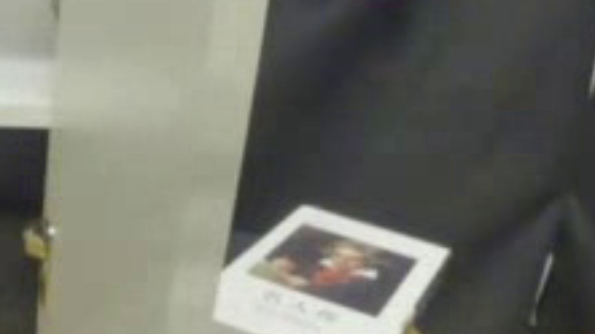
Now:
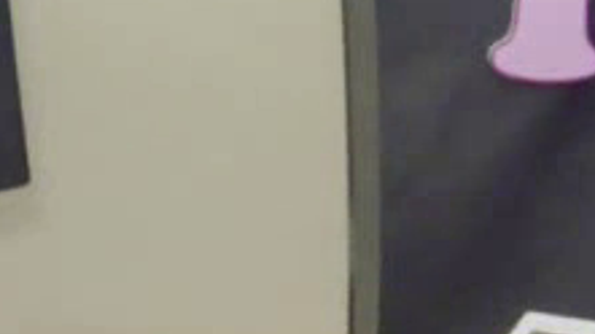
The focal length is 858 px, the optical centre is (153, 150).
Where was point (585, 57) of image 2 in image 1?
out of view
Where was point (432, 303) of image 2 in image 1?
hidden
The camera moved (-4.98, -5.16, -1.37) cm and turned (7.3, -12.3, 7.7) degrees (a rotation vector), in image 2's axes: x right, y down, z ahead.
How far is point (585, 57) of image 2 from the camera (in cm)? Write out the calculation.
Match in image 1: out of view, so can't triangulate
Depth ≈ 100.9 cm
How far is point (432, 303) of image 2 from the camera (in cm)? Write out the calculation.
Match in image 1: hidden, so can't triangulate
Depth ≈ 109.1 cm
